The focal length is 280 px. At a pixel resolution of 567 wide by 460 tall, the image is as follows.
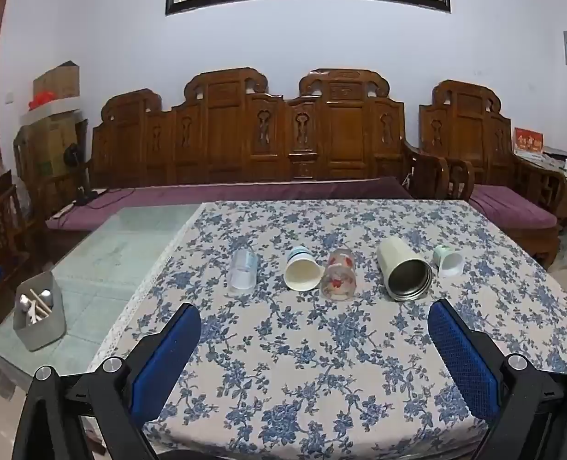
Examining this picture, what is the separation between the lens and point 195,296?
21.24 inches

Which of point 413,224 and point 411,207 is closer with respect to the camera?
point 413,224

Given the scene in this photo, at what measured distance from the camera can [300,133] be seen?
1554 mm

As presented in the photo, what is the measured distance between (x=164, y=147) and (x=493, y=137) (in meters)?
2.13

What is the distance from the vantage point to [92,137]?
1.68 metres

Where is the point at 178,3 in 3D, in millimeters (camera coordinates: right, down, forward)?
(-736, -1445, 1311)

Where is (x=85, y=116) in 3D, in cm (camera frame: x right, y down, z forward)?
(-156.5, -84.8, 167.3)

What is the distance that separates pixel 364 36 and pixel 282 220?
4.260 ft

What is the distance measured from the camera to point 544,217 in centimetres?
96.1

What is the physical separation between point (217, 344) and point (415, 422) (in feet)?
1.04

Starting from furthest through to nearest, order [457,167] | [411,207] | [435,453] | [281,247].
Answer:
[457,167] > [411,207] > [281,247] > [435,453]

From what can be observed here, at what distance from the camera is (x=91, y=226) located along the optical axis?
1.17 metres

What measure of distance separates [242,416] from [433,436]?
0.25 m

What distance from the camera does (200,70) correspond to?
151.3cm

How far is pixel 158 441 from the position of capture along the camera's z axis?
0.29m

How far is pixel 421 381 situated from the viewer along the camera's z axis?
1.086 ft

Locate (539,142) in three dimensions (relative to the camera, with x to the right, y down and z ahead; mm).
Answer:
(1767, -614, 1306)

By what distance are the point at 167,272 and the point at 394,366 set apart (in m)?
0.51

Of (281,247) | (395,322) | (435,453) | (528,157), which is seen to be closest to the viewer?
(435,453)

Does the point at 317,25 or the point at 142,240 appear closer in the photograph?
the point at 142,240

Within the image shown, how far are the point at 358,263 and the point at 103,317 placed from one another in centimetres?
57.3

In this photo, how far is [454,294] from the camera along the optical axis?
0.49 meters

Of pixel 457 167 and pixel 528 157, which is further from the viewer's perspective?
pixel 528 157
